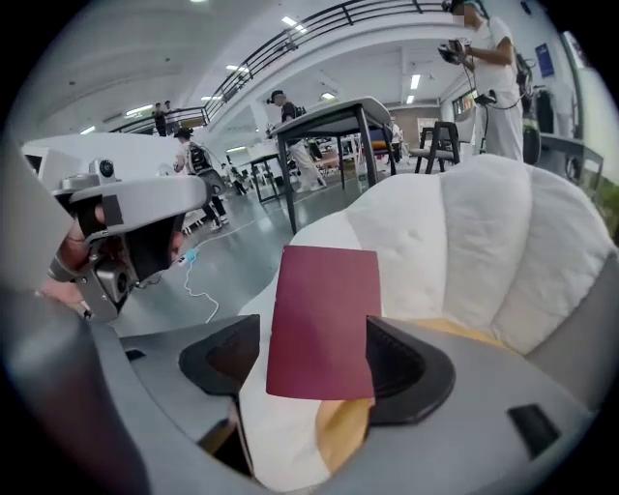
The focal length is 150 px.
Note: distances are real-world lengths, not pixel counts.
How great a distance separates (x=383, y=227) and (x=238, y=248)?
122.8 cm

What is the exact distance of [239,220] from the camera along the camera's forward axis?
77.27 inches

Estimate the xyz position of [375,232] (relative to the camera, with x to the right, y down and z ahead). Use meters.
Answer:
(0.136, -0.027, 0.289)

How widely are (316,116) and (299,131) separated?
157 millimetres

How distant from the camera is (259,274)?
858 millimetres

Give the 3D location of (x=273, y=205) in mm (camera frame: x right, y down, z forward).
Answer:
(-586, -624, 2185)

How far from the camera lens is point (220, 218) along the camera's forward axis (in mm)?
2008

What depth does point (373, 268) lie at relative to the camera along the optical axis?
0.21 meters

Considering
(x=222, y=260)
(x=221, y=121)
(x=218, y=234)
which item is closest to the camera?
(x=222, y=260)

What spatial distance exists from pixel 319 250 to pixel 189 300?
1066 millimetres

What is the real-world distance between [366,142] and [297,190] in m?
2.02

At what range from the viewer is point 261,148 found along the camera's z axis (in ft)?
6.39

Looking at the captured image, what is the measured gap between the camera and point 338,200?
1604mm

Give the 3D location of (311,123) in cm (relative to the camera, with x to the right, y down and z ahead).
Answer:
(0.6, -64.0, 63.1)

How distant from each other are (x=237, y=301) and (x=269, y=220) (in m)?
1.07

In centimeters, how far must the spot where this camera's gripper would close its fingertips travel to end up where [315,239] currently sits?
22.7

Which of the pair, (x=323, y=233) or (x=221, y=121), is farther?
(x=221, y=121)

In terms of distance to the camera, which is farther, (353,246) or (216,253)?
(216,253)

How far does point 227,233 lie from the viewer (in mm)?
1656

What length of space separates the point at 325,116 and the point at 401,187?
58.3cm

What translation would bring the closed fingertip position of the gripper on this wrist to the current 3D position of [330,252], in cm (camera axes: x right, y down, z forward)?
(3.7, -4.2, 11.3)

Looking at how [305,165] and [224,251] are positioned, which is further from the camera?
[305,165]

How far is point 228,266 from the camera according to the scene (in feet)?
3.35

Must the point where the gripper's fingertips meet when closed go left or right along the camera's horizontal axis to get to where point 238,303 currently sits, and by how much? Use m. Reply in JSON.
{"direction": "left", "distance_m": 0.375}

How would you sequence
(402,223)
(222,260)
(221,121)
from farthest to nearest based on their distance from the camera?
(221,121), (222,260), (402,223)

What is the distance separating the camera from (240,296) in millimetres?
731
